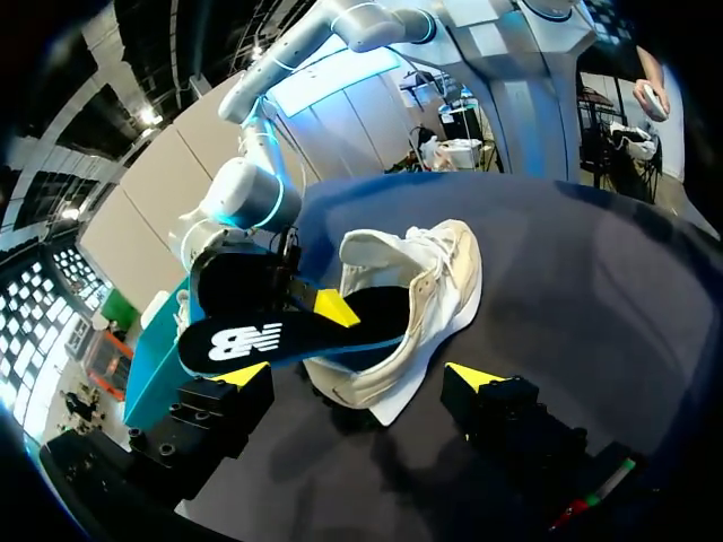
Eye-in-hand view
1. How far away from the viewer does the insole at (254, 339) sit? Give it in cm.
Roughly 13.5 centimetres.
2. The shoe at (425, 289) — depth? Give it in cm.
Roughly 20.5 centimetres.
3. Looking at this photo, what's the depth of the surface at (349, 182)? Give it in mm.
Roughly 830 millimetres.
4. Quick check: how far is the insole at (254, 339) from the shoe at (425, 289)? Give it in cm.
Roughly 14.4 centimetres.
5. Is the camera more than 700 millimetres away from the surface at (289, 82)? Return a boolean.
True
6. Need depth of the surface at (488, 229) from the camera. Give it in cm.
Roughly 35.0 centimetres.
